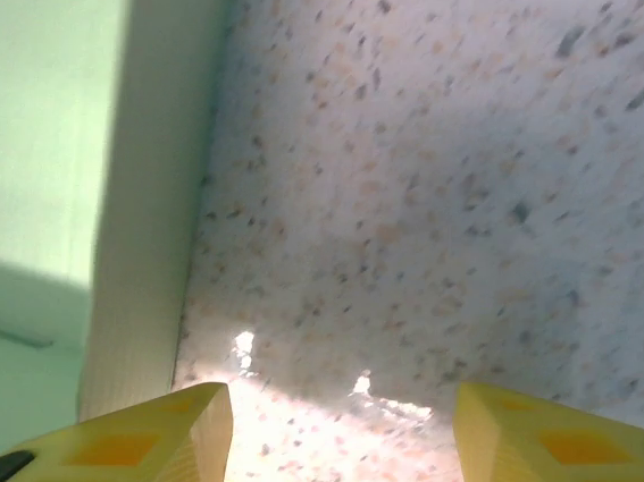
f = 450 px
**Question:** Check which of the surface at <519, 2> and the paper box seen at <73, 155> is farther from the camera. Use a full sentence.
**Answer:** Between the paper box seen at <73, 155> and the surface at <519, 2>, the one that lies farther from the camera is the paper box seen at <73, 155>.

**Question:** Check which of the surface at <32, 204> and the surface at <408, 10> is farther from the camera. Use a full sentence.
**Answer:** Between the surface at <408, 10> and the surface at <32, 204>, the one that lies farther from the camera is the surface at <32, 204>.

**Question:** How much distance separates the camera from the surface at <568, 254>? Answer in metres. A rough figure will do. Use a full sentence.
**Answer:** Measured from the camera, the surface at <568, 254> is 0.09 metres away.

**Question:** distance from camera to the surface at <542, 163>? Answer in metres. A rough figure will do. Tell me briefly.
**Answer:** The depth of the surface at <542, 163> is 0.08 metres.

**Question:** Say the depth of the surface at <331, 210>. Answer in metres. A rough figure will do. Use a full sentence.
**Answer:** The camera sees the surface at <331, 210> at a depth of 0.10 metres.

